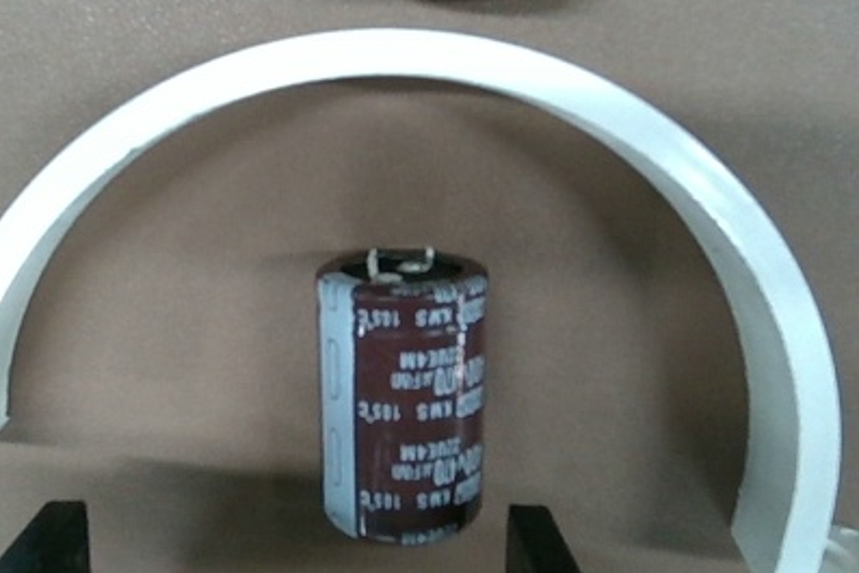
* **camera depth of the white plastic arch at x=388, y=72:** 13 cm.
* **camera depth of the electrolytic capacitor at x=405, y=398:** 14 cm.
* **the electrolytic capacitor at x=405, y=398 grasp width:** 3 cm.
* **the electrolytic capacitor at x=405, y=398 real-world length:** 5 cm.
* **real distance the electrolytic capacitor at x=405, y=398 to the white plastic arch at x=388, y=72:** 5 cm.
